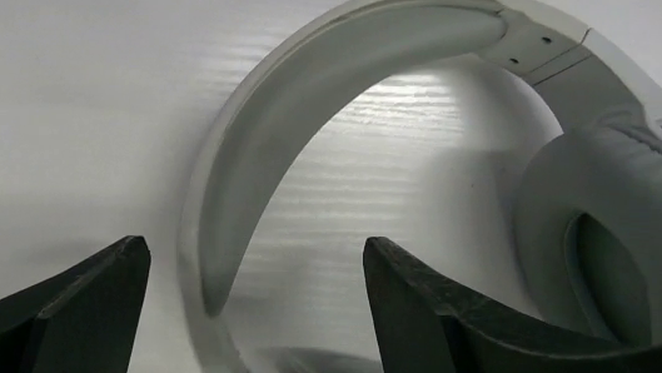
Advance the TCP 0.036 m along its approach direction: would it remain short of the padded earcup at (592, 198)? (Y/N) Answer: N.
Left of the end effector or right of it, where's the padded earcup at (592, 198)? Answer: From what I can see, right.
